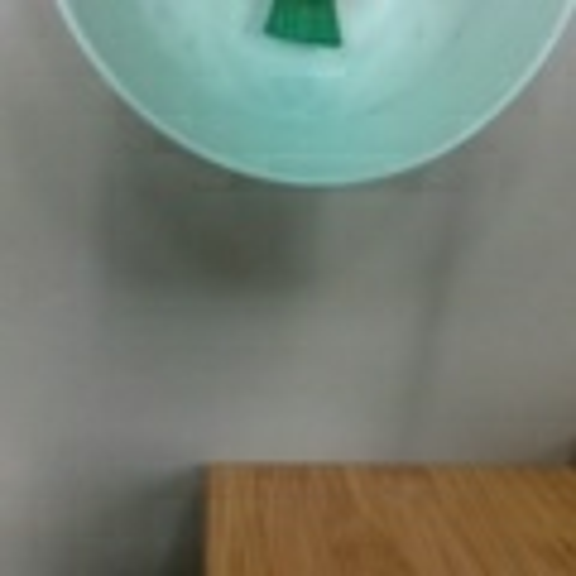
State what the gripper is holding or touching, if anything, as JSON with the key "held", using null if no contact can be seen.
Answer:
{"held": null}
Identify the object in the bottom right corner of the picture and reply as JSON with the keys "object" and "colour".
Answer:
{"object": "wooden block or board", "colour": "brown"}
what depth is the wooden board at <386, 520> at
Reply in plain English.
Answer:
The distance from the camera to the wooden board at <386, 520> is 229 mm.
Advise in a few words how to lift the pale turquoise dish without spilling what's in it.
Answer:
Grip the rim gently, keep it level.
